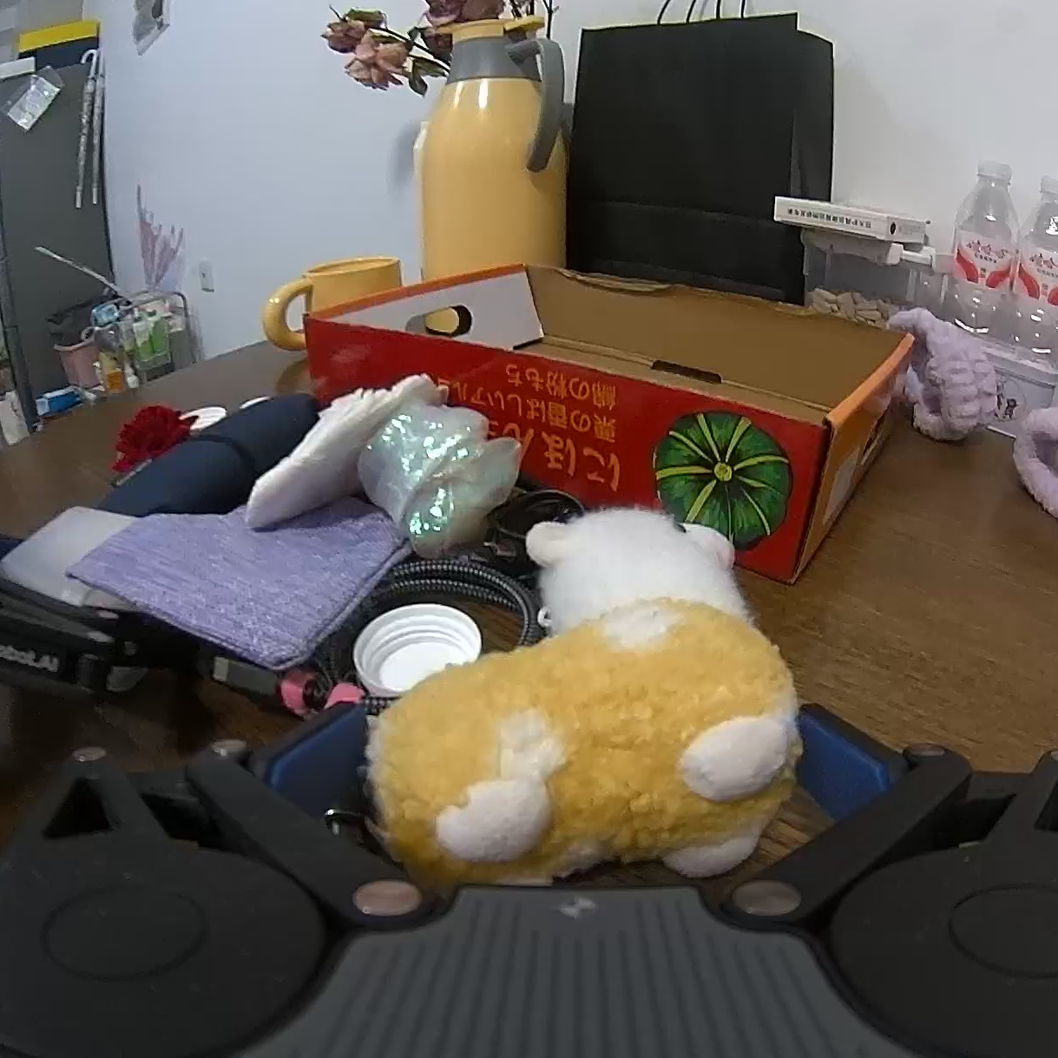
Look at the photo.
> If this photo were placed immediately to the right of another photo, would the box at (731, 413) be closer to the join than to this photo's outer edge?
A. no
B. yes
A. no
> From the viewpoint of someone looking out from the camera, is the box at (731, 413) on their right or left?
A. left
B. right
B. right
> Starting from the centre of the picture, which direction leads toward the knitted lavender cloth at (267, 594), left or right?
A. right
B. left
B. left
> If the robot turns its camera a little to the left, does the knitted lavender cloth at (267, 594) move toward the middle of the view?
A. no
B. yes
B. yes
